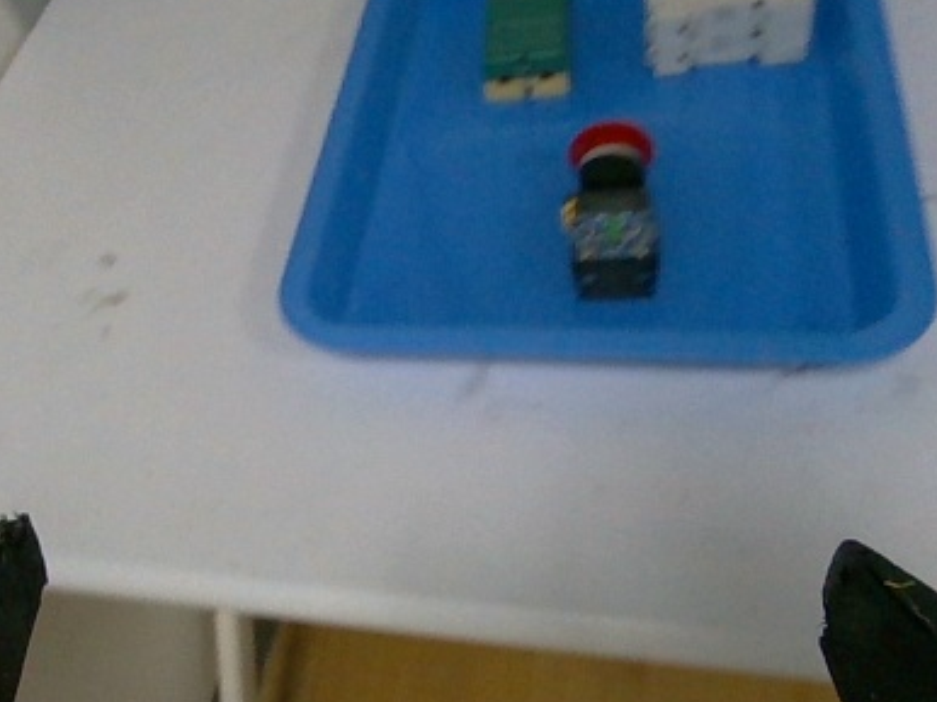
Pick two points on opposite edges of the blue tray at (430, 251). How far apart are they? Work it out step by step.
True span ~ 26.1 cm
Edges: (331, 120), (901, 120)
Span in pixels = 901 - 331 = 570 px
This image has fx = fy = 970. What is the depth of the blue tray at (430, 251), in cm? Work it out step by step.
Depth = focal length * true span / span in pixels = 970 * 26.1 / 570 = 44.4 cm
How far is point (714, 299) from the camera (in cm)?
41.4
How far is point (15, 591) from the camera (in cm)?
9.4
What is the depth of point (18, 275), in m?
0.549
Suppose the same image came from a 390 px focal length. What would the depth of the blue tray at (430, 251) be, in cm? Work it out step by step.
Depth = focal length * true span / span in pixels = 390 * 26.1 / 570 = 17.9 cm
